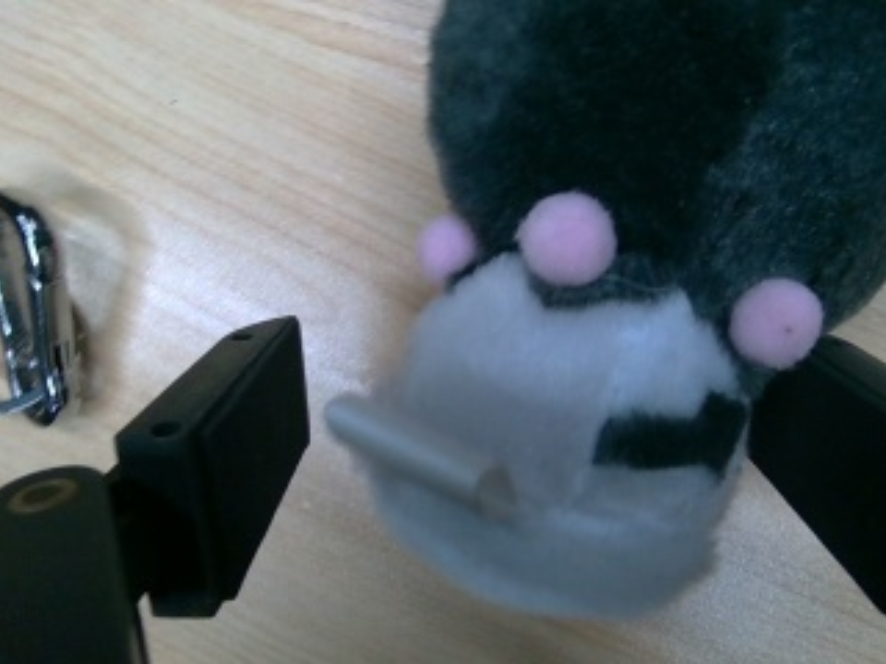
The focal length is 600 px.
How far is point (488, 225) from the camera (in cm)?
6.6
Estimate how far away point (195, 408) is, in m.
0.070
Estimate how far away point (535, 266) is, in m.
0.061
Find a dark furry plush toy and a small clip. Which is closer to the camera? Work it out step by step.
Dark furry plush toy: at (701, 150), depth ≈ 6.6 cm
Small clip: at (20, 278), depth ≈ 12.0 cm
Comparison: 6.6 < 12.0
Answer: dark furry plush toy
